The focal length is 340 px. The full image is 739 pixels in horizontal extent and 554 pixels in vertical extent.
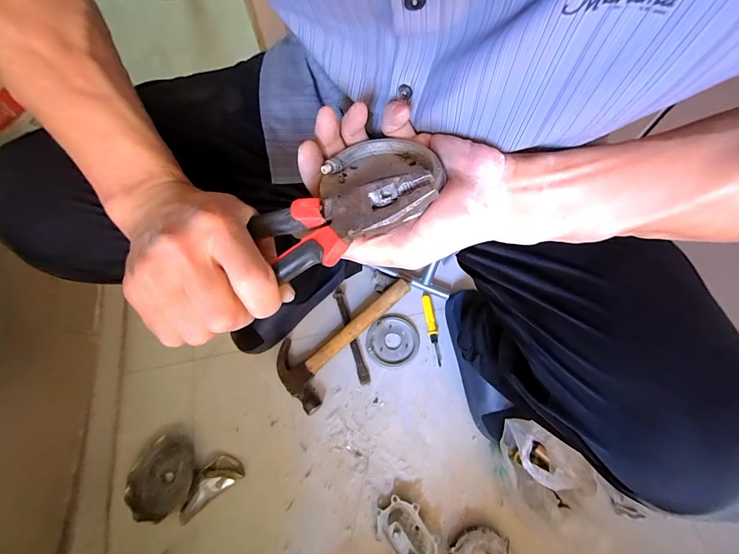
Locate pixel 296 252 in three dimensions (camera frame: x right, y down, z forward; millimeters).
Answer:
(-45, -15, 208)

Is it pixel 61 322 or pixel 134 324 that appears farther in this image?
pixel 134 324

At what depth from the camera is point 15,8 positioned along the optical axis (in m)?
0.212

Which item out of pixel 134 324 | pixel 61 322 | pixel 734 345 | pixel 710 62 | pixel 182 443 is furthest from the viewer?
pixel 134 324

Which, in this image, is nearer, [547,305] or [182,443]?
[547,305]

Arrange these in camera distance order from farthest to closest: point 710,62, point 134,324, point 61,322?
point 134,324 → point 61,322 → point 710,62

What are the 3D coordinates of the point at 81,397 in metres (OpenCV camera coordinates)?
(-0.446, 0.186, 0.528)

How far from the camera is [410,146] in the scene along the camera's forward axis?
0.247 meters

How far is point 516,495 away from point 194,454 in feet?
1.788

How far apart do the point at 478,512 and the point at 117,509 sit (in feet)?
1.962

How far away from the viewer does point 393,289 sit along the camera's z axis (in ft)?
2.200

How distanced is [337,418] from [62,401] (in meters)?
0.415

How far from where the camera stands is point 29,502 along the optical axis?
0.431 metres

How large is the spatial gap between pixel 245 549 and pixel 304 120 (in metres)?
0.650

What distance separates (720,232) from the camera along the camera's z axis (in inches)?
8.49

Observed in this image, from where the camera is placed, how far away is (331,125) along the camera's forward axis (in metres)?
0.237

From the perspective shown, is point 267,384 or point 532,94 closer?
point 532,94

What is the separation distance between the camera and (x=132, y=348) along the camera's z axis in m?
0.684

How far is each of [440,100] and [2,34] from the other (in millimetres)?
280

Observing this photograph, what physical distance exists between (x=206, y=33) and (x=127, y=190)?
131.6 centimetres

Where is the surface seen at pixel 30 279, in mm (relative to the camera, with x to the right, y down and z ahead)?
(-474, 4, 478)

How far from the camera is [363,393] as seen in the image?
0.645 meters

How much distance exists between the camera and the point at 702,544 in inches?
21.11
